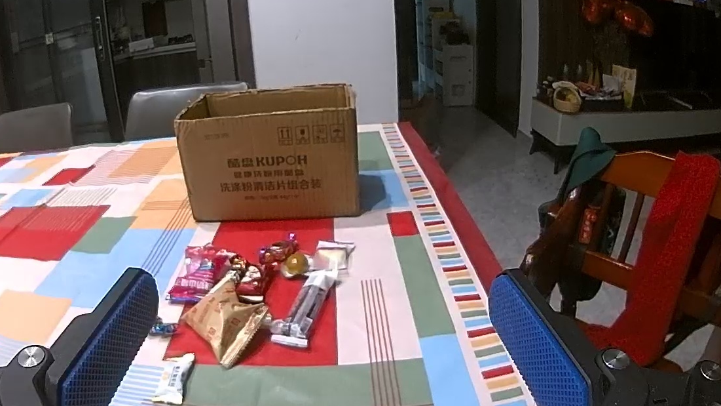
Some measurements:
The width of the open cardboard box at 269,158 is 0.233 m.
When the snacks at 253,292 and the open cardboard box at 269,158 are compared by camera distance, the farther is the open cardboard box.
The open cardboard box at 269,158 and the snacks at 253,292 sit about 0.182 m from each other.
